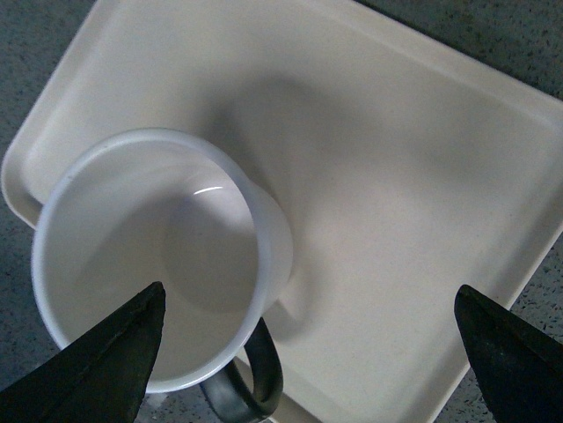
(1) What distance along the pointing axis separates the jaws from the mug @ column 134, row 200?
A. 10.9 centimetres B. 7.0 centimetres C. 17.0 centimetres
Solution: B. 7.0 centimetres
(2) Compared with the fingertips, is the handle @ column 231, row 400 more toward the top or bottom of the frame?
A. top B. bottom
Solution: B. bottom
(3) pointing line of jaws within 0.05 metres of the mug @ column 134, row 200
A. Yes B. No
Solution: B. No
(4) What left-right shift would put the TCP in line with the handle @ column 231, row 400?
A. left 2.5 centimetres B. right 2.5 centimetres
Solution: A. left 2.5 centimetres
